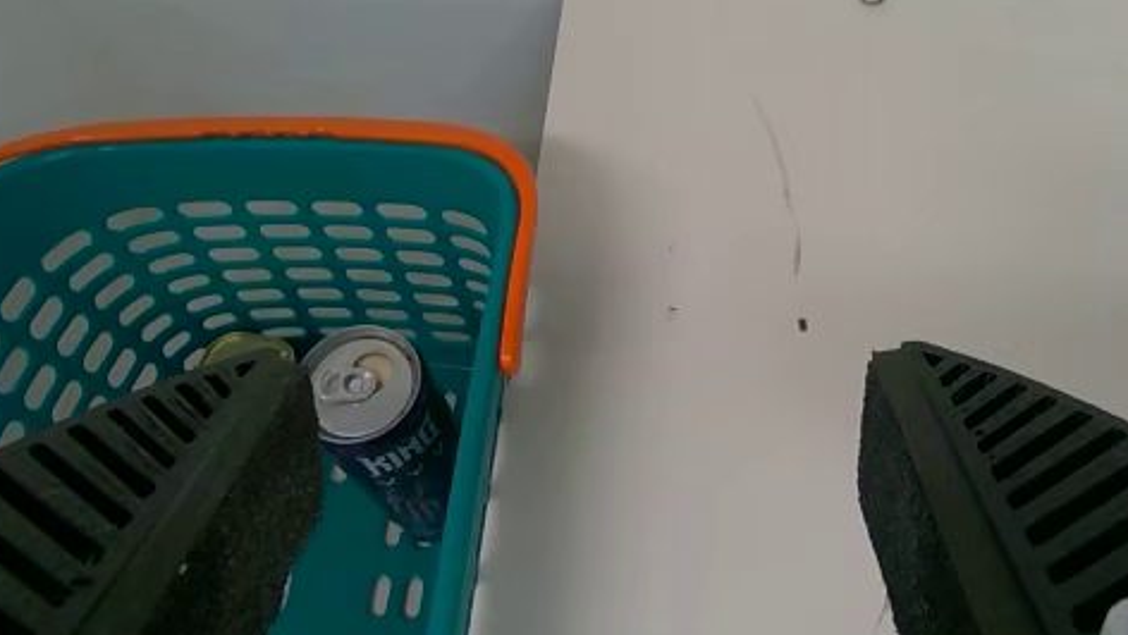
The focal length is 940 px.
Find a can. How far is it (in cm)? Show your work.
Pixel: (383, 416)
Endpoints: (340, 462), (445, 401)
Size in pixels = sqrt((445 - 340)**2 + (462 - 401)**2) = 121 px
True size ~ 5.1 cm
Distance = focal length * true size / size in pixels = 940 * 5.1 / 121 = 39.6 cm
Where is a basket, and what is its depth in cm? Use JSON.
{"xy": [70, 268], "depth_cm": 45.0}
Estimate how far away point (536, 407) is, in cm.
39.8
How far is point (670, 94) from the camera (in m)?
0.478
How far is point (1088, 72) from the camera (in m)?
0.472
